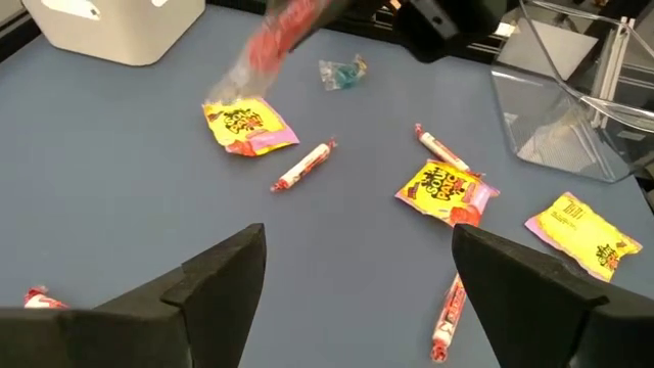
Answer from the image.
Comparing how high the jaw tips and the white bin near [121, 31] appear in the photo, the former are lower.
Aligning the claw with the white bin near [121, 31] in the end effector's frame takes 9 inches to the left and 4 inches up.
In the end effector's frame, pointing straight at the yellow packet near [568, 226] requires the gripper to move down.
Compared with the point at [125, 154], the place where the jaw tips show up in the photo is lower.
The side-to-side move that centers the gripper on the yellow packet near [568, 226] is 8 inches to the right.
